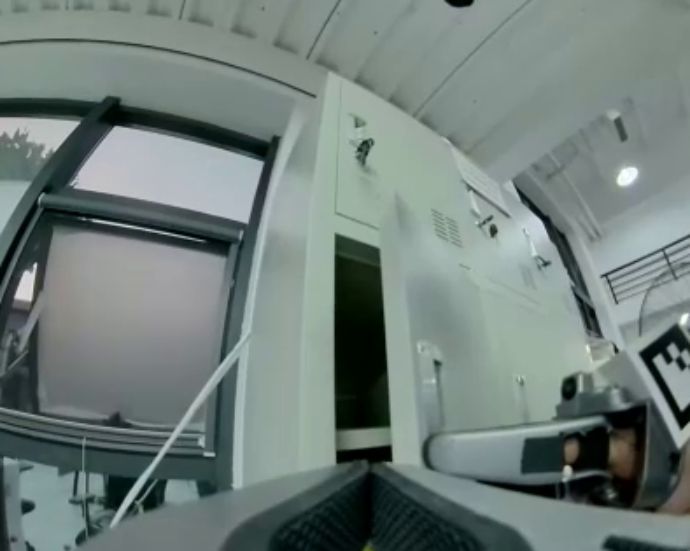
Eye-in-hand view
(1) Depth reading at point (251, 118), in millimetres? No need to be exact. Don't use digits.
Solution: One thousand three hundred eleven millimetres.
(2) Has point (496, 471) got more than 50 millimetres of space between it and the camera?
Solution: Yes.
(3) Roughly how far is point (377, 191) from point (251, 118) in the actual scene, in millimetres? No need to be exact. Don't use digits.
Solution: One thousand two hundred eighty-five millimetres.
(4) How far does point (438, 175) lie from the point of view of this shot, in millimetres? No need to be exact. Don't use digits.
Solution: Five hundred twenty-four millimetres.
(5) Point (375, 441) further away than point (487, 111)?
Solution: No.
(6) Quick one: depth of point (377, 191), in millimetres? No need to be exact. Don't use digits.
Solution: Three hundred eighty-three millimetres.
